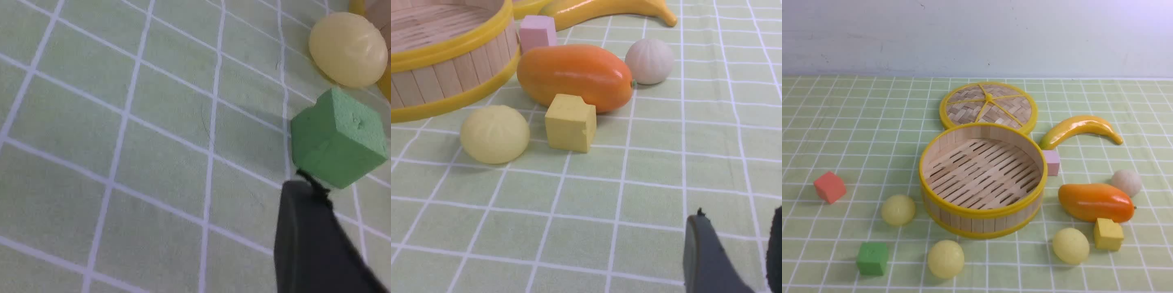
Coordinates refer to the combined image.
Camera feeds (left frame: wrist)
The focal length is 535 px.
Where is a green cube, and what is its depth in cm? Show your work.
Position in the image: (338, 137)
Endpoints: (301, 170), (375, 110)
Size in the image = √((375 − 301)² + (170 − 110)²) = 95 px
Real size ≈ 5.3 cm
Depth = focal length × real size / size in the image = 535 × 5.3 / 95 = 29.8 cm
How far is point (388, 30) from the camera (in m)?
0.390
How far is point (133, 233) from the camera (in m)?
0.212
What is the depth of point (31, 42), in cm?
24.5
